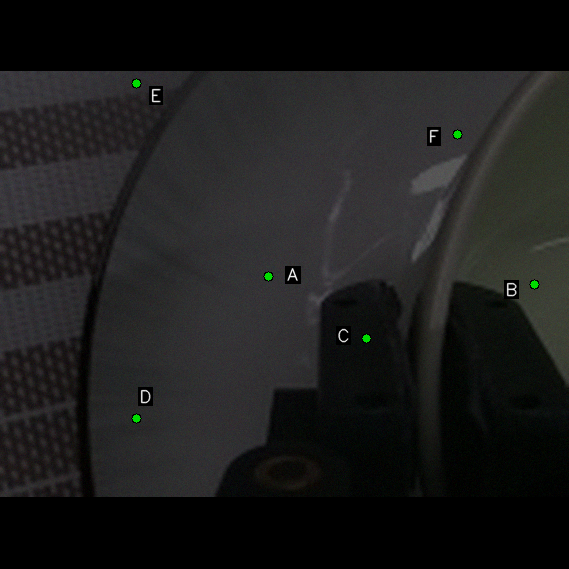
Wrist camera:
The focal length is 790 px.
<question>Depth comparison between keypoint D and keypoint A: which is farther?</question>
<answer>Keypoint A.</answer>
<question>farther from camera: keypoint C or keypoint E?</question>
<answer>Keypoint E.</answer>
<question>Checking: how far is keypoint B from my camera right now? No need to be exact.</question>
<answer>About 17 centimeters.</answer>
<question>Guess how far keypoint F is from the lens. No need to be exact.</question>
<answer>About 17 centimeters.</answer>
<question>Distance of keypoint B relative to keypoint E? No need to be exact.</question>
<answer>About 9 centimeters.</answer>
